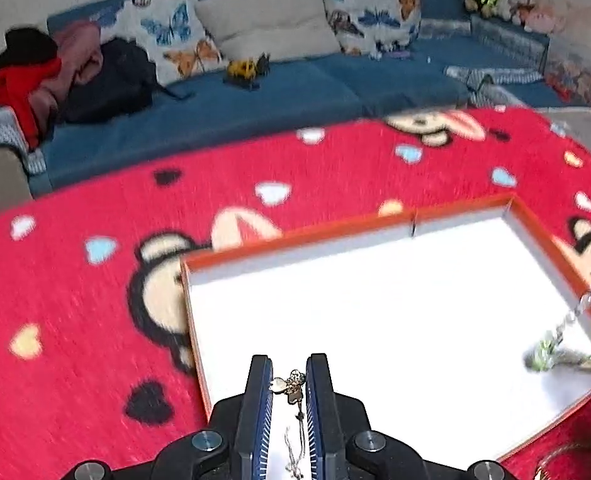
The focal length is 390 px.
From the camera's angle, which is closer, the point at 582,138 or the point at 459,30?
the point at 582,138

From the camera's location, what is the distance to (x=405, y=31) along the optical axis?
172.6cm

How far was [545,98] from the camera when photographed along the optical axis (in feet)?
4.52

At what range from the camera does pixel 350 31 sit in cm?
160.0

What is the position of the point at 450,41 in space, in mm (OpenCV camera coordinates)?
(866, -1130, 1850)

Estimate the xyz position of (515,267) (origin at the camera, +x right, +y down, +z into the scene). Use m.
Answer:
(0.192, 0.022, 0.298)

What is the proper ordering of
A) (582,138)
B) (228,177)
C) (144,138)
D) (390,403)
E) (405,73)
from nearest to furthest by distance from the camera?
(390,403)
(228,177)
(582,138)
(144,138)
(405,73)

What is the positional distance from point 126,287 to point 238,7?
1554 millimetres

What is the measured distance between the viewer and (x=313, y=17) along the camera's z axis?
1.58 metres

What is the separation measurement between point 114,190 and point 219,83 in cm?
111.4

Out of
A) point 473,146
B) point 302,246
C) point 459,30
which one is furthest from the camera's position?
point 459,30

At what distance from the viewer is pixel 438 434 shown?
204 millimetres

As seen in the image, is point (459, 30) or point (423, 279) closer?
point (423, 279)

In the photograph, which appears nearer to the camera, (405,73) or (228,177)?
(228,177)

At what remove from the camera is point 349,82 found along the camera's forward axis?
1.35 meters

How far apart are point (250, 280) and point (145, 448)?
13.9 centimetres

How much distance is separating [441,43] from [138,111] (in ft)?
5.20

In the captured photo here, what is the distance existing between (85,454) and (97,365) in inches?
2.53

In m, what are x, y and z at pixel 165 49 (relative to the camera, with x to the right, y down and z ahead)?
(-0.510, -0.762, 1.341)

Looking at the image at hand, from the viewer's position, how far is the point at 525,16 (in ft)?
5.29

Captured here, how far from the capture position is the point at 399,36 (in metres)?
1.71

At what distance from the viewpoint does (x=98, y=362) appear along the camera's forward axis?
0.23 metres

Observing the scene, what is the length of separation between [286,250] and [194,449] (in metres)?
0.21
